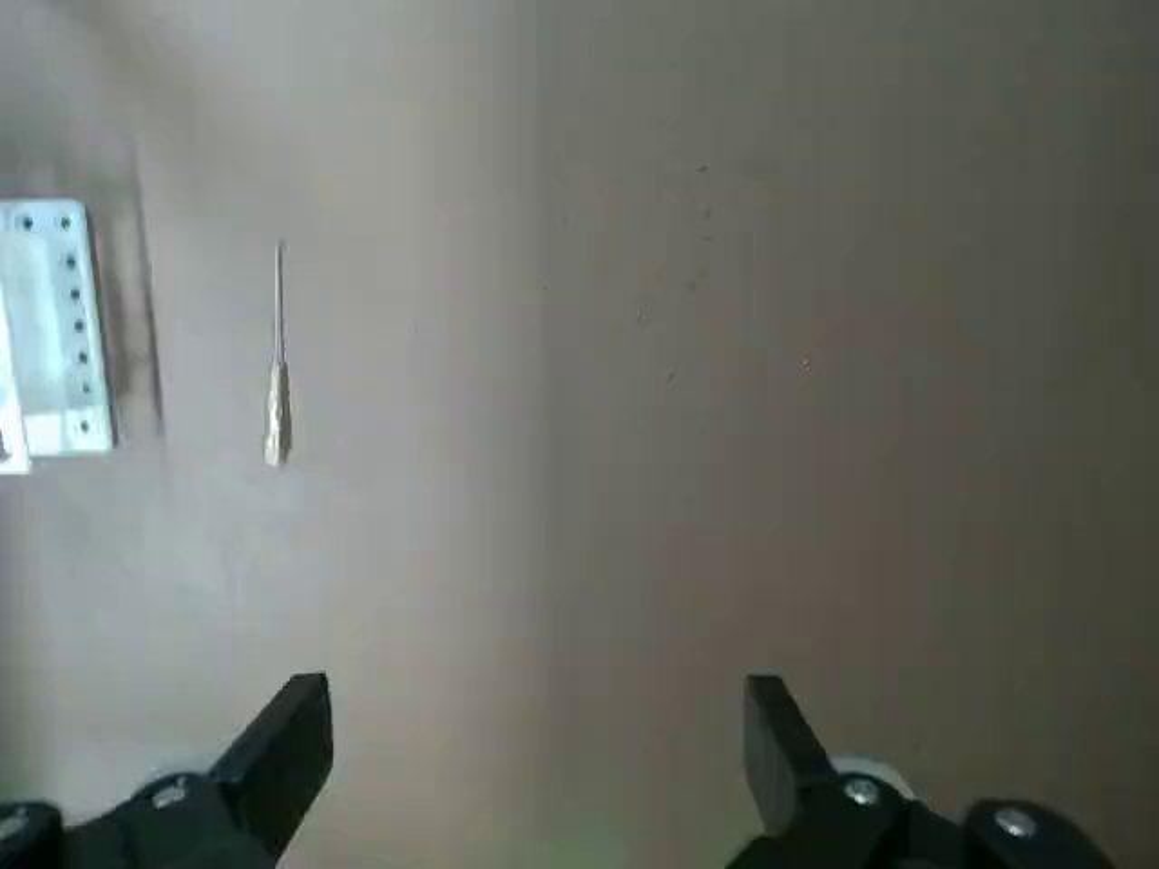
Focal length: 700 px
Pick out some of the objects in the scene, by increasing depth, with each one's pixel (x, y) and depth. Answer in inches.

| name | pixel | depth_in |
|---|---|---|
| white perforated bracket | [55, 391] | 24.7 |
| screwdriver | [277, 440] | 24.8 |

